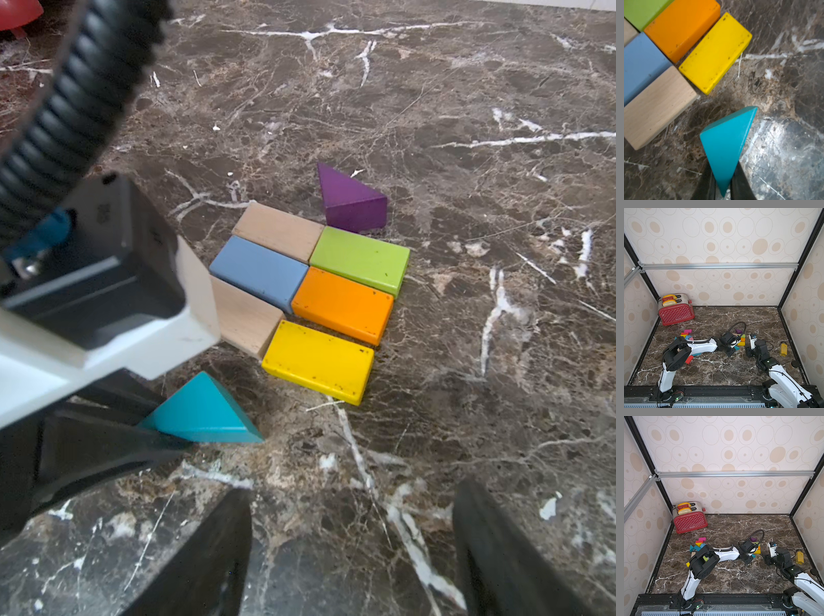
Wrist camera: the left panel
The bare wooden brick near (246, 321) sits 0.14 m from the gripper's fingertips.
